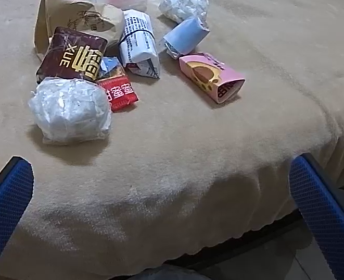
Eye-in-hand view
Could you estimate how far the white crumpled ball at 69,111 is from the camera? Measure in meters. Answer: 0.22 m.
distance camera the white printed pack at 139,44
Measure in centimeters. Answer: 31 cm.
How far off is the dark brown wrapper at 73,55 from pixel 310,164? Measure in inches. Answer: 9 in.
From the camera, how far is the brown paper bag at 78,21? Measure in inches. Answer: 12 in.
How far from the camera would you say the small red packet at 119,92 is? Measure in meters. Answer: 0.28 m.
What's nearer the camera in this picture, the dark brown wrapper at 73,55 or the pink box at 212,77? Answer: The dark brown wrapper.
